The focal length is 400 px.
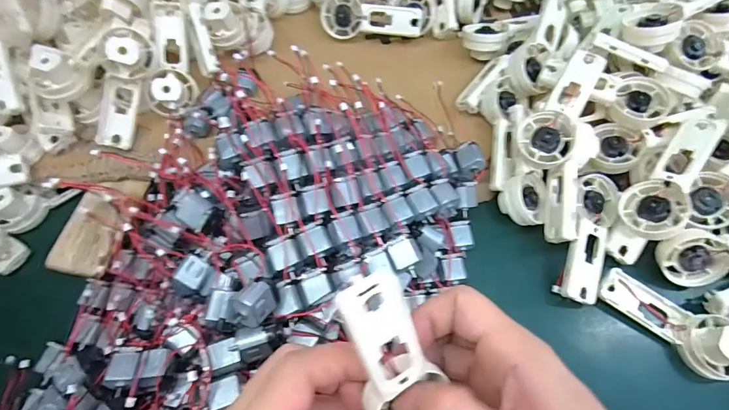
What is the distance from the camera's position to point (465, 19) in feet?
1.243

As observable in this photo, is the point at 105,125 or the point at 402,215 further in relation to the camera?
the point at 105,125

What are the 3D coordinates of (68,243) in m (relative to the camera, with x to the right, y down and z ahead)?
(-0.226, 0.030, 0.316)

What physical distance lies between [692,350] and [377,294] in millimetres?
243

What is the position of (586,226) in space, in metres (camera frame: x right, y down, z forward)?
(0.158, 0.015, 0.282)

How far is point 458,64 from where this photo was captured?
377mm

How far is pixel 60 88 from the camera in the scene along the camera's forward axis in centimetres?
31.6

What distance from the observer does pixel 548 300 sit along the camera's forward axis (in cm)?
28.8

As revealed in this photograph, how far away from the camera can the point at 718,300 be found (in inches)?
10.34

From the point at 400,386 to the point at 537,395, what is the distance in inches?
2.10

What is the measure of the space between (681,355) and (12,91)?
524 millimetres

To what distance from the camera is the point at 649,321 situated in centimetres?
27.3

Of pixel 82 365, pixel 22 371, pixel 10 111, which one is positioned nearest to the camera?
pixel 82 365

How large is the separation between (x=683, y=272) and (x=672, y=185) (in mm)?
64

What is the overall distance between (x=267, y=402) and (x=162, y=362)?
0.389 ft

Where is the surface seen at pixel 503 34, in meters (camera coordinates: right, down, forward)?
(0.124, -0.152, 0.353)

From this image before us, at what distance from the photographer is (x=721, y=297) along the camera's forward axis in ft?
0.856

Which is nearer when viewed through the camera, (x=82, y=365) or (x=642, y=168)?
(x=82, y=365)

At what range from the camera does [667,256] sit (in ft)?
0.904

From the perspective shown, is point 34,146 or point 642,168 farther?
point 34,146

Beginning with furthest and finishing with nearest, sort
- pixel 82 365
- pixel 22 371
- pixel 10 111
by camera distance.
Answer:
1. pixel 10 111
2. pixel 22 371
3. pixel 82 365

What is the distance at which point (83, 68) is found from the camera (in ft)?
1.086

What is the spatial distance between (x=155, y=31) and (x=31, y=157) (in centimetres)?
14.6
